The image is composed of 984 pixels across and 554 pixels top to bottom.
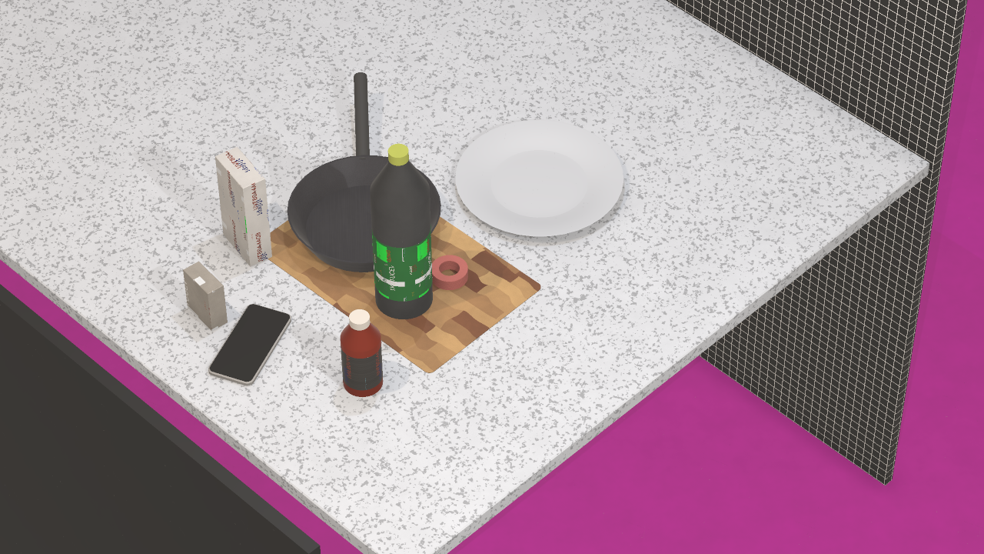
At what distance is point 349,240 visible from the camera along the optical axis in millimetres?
4288

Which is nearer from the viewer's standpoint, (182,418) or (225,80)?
(225,80)

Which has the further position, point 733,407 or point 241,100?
point 733,407

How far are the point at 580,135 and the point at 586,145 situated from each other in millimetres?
22

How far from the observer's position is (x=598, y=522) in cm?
492.6

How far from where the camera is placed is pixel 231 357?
161.93 inches

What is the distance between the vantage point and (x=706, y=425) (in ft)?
16.68

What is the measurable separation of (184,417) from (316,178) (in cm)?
91.8

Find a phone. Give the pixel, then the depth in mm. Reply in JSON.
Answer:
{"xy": [250, 345], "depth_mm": 4130}

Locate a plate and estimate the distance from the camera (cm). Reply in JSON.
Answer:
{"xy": [539, 178], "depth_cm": 438.5}

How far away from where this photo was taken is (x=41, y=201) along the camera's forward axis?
4359 mm

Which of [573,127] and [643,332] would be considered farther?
[573,127]

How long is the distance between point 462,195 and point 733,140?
461mm

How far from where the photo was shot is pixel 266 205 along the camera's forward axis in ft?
13.73

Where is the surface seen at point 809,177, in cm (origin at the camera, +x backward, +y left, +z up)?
(-438.9, -50.7, 15.9)

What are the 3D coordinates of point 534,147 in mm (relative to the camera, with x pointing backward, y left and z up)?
(-4432, -69, 209)

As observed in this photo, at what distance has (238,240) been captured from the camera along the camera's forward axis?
4249 millimetres

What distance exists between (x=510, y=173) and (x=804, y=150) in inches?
18.86

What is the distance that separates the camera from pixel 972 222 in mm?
5451
